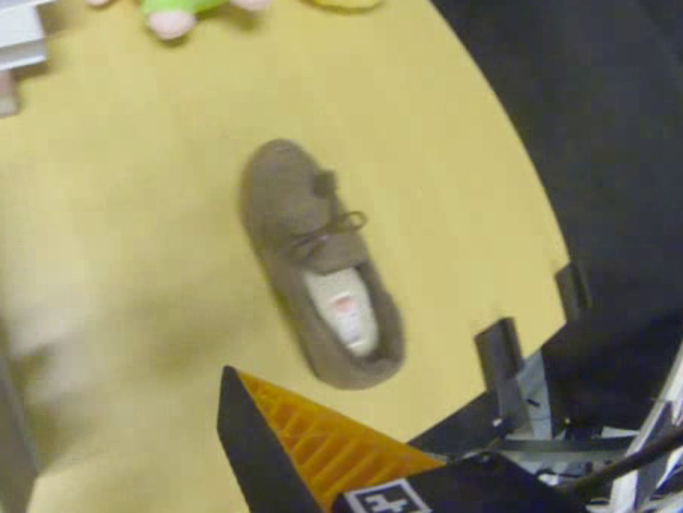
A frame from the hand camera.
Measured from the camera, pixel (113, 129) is 0.382 m away.
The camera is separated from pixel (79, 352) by 0.334 m.
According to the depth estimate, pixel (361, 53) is 0.541 m from the camera.
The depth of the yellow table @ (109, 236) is 0.363 m.
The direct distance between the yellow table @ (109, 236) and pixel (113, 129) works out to 0.113 m.
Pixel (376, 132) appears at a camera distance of 0.516 m.
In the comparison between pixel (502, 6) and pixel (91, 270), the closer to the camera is pixel (91, 270).
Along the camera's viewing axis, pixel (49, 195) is 0.343 m out.
